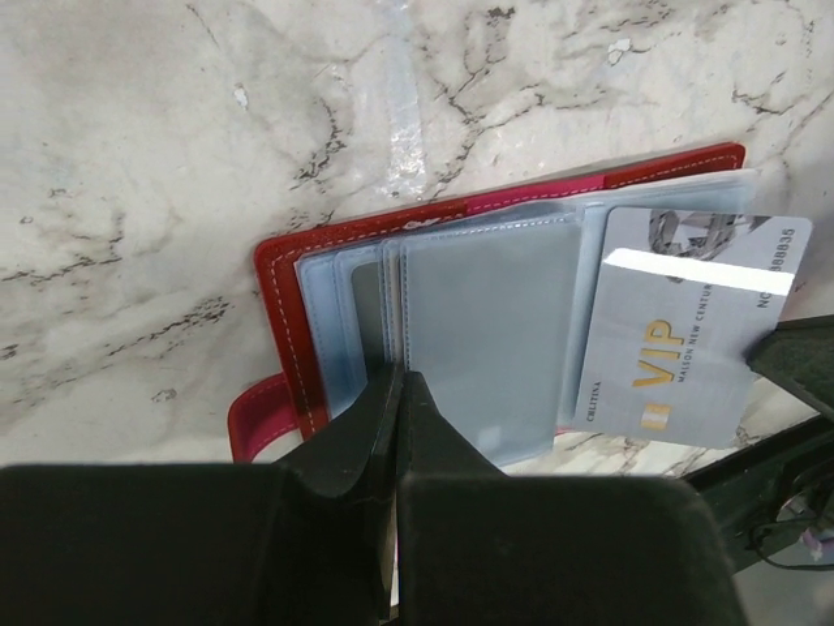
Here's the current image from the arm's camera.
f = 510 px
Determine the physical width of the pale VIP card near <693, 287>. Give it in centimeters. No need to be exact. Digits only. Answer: 5
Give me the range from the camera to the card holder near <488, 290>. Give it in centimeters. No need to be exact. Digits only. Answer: 15
